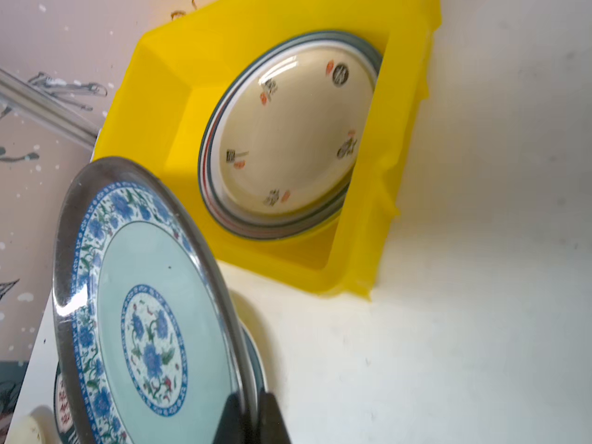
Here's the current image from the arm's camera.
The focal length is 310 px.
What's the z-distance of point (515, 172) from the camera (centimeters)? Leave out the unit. 24.2
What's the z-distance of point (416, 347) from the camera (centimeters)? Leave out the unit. 23.4
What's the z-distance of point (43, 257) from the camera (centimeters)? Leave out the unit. 57.3
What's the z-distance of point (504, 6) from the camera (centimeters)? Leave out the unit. 28.3
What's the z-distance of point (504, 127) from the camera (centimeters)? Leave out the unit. 25.4
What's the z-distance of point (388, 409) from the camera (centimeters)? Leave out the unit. 23.0
